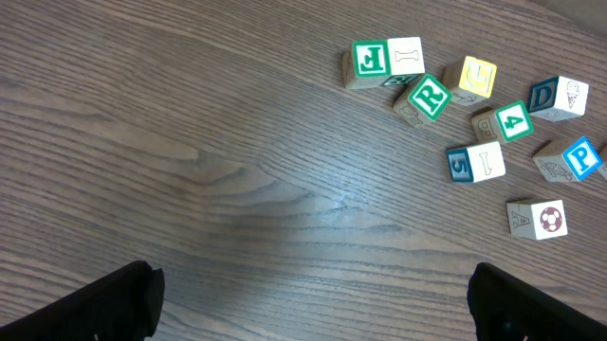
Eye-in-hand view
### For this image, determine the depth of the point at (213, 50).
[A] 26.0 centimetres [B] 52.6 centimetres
A

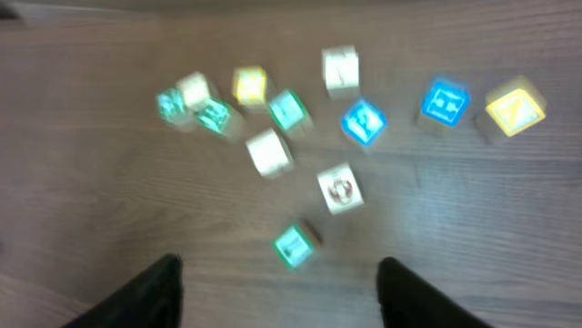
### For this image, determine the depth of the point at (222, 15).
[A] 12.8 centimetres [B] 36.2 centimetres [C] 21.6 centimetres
B

